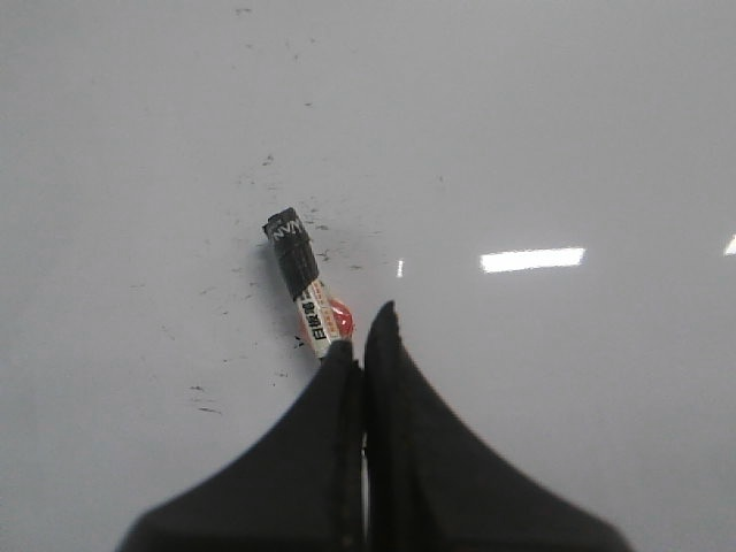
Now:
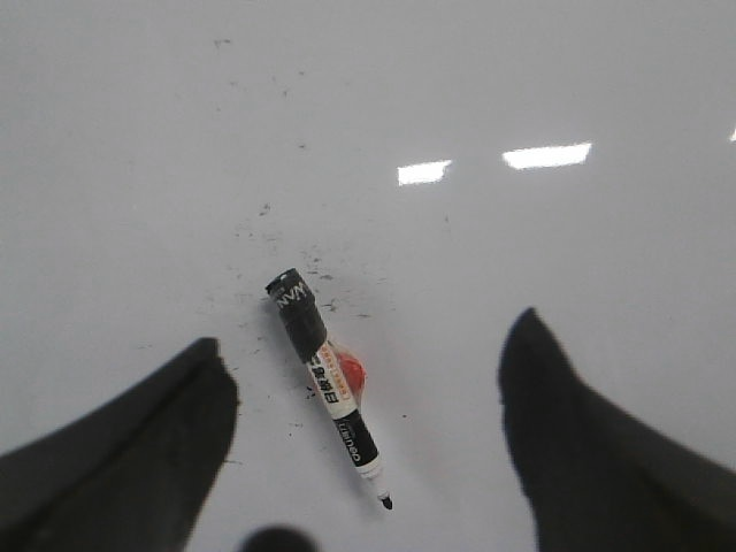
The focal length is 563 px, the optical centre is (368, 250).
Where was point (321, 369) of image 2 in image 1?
[311, 304]
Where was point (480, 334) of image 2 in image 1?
[470, 291]
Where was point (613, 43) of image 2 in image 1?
[597, 30]
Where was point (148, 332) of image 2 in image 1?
[142, 272]
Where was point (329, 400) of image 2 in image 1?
[317, 337]
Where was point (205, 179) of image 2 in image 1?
[214, 129]
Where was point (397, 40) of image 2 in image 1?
[401, 17]
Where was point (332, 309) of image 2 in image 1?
[326, 259]
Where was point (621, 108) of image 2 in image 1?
[606, 87]
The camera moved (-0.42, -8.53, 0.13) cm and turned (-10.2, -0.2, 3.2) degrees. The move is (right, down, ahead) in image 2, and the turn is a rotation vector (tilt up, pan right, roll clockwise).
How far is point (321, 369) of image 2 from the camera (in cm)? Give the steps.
Match in image 1: (311, 304)
Lens distortion: small
Corrected for the turn = (311, 304) rotated by (10.2, 0.2, -3.2) degrees = (313, 207)
Shift in y = 207 - 369 = -162 px
Pixels from centre = 207 - 250 = -43 px
Depth = (focal length * move down - pixels from centre * move ahead) / shift = (563 * (-8.53) - (-43) * 0.13) / (-162) = (-4802.39 - (-5.59)) / (-162) = -4796.8 / (-162) = 29.6 cm
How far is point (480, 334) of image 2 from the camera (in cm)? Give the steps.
Match in image 1: (470, 291)
Lens distortion: small
Corrected for the turn = (470, 291) rotated by (10.2, 0.2, -3.2) degrees = (472, 185)
Shift in y = 185 - 334 = -149 px
Pixels from centre = 185 - 250 = -65 px
Depth = (focal length * move down - pixels from centre * move ahead) / shift = (563 * (-8.53) - (-65) * 0.13) / (-149) = (-4802.39 - (-8.45)) / (-149) = -4793.94 / (-149) = 32.2 cm
